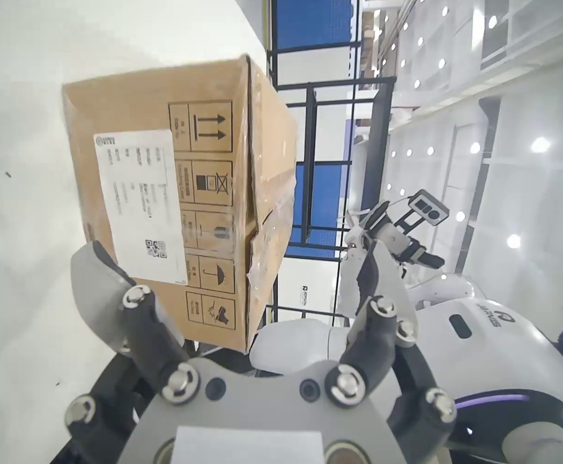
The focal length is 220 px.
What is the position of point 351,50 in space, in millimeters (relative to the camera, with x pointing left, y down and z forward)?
(-893, -2286, 2754)

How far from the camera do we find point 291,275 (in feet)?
12.228

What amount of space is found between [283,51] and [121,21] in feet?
11.156

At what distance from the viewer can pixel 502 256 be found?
3983 mm

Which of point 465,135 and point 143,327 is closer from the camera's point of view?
point 143,327

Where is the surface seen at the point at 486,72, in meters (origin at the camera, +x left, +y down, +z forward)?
(-3.276, -2.536, 3.402)

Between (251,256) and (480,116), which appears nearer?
(251,256)

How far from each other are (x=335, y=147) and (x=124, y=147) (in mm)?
3173

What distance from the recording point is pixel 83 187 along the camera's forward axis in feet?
0.595

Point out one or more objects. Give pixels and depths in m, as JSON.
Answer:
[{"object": "white label", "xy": [139, 203], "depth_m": 0.178}]

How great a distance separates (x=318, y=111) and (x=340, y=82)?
2.165m

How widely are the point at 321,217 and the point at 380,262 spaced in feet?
10.787

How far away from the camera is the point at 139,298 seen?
0.233ft

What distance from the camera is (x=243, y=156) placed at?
0.499ft

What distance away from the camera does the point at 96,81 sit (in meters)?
0.149

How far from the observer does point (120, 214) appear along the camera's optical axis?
0.186m

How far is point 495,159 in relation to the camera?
4.008 metres
